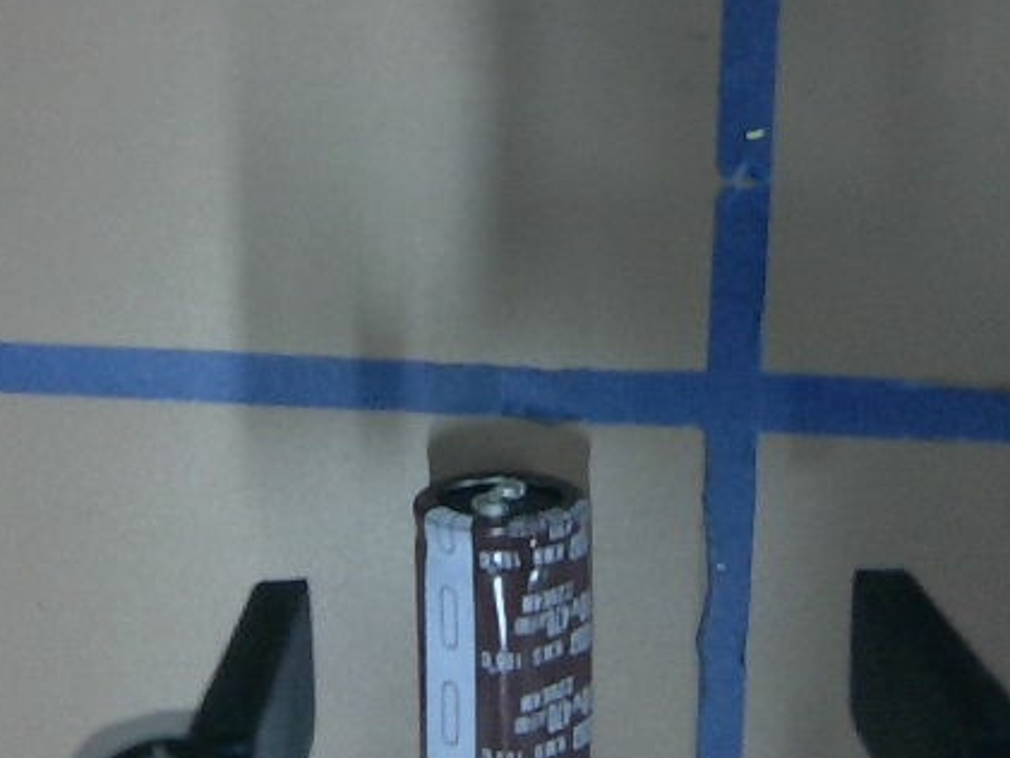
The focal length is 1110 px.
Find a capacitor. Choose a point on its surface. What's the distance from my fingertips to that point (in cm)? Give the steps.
Where the fingertips would meet: pixel (574, 620), depth: about 16.0 cm
Capacitor: pixel (507, 600), depth: about 18.1 cm
Forward = object depth - fingertip depth = 18.1 - 16.0 = 2.1 cm
Right of the fingertips: about -0.9 cm
Down from the fingertips: about 0.4 cm
Total distance = sqrt(forward^2 + right^2 + down^2) = sqrt(2.1^2 + (-0.9)^2 + 0.4^2) = 2.3 cm
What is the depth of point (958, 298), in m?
0.20
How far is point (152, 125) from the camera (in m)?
0.21
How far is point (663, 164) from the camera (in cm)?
20.3
